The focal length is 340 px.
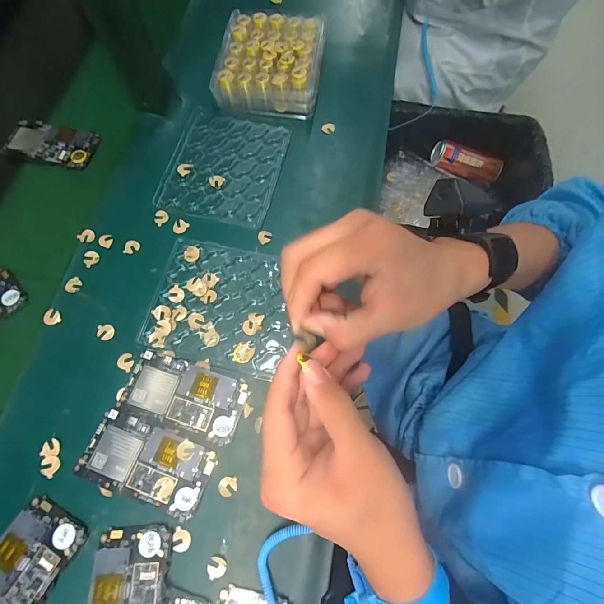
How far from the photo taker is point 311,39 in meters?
0.488

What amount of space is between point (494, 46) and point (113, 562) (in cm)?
100.4

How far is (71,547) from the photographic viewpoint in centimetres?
31.4

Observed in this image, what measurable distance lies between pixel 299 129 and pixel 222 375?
0.357 m

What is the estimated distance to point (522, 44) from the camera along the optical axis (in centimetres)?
67.9

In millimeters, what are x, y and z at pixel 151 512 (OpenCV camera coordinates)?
(-144, 201, 325)

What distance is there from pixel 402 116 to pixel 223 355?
61.2 centimetres

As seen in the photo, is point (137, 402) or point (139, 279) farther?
point (139, 279)

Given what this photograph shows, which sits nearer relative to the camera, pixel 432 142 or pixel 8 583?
pixel 8 583

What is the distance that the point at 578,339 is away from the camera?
0.243m

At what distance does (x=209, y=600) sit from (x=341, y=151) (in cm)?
53.2

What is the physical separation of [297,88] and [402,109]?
13.33 inches

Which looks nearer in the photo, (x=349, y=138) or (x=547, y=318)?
(x=547, y=318)

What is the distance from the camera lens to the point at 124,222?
432 mm

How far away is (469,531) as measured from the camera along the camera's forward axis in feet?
0.810

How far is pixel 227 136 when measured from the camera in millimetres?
479

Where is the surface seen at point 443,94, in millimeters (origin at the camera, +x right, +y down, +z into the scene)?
(303, -443, 726)

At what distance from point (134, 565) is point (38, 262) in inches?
13.94

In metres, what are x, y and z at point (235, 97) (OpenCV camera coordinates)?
(-0.095, -0.292, 0.485)

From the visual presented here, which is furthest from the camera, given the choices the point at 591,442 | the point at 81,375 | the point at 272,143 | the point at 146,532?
the point at 272,143

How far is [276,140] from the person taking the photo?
1.560ft

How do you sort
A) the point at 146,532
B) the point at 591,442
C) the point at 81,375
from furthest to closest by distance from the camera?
the point at 81,375 > the point at 146,532 > the point at 591,442

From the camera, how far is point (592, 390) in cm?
20.9
